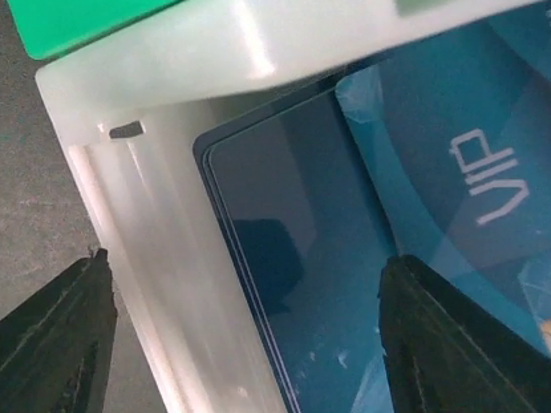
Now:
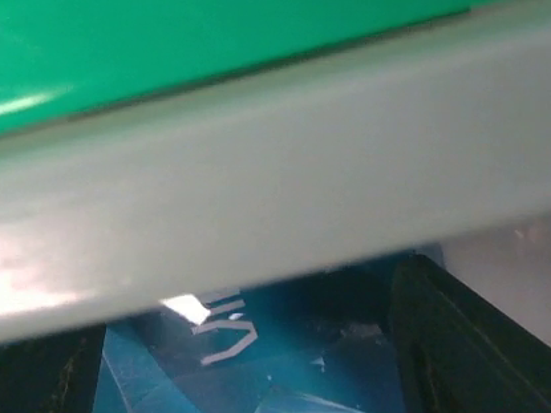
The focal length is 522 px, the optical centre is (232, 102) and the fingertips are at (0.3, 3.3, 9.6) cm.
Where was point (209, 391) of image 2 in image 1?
[484, 247]
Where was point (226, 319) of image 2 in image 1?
[500, 179]
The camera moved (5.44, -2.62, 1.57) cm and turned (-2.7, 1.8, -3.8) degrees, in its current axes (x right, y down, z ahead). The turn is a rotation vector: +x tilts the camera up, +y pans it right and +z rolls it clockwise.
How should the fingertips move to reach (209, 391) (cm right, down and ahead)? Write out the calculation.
In image 1: (484, 247)
Lens distortion: small
With the camera's turn undone = (484, 247) rotated by (2.7, -1.8, 3.8) degrees = (452, 234)
Shift in x = 452 - 209 = 243 px
Pixels from centre = 452 - 232 = 220 px
Depth = (focal length × move right - pixels from centre × move ahead) / shift = (522 × 5.44 - 220 × 1.57) / 243 = (2839.68 - 345.4) / 243 = 2494.28 / 243 = 10.3 cm
Right of the camera = (x - centre x) × depth / focal length = (209 - 232) × 10.3 / 522 = -0.5 cm
Down from the camera = (y - centre y) × depth / focal length = (391 - 102) × 10.3 / 522 = 5.7 cm
Offset = (right, down, depth) - fingertips = (-0.5, 5.7, 10.3) - (0.3, 3.3, 9.6) = (-0.8, 2.4, 0.7) cm
Between the fingers? no
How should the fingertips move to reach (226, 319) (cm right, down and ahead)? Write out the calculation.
In image 1: (500, 179)
Lens distortion: small
With the camera's turn undone = (500, 179) rotated by (2.7, -1.8, 3.8) degrees = (473, 170)
Shift in x = 473 - 226 = 247 px
Pixels from centre = 473 - 232 = 241 px
Depth = (focal length × move right - pixels from centre × move ahead) / shift = (522 × 5.44 - 241 × 1.57) / 247 = (2839.68 - 378.37) / 247 = 2461.31 / 247 = 10.0 cm
Right of the camera = (x - centre x) × depth / focal length = (226 - 232) × 10.0 / 522 = -0.1 cm
Down from the camera = (y - centre y) × depth / focal length = (319 - 102) × 10.0 / 522 = 4.2 cm
Offset = (right, down, depth) - fingertips = (-0.1, 4.2, 10.0) - (0.3, 3.3, 9.6) = (-0.4, 0.9, 0.4) cm
Between the fingers? yes
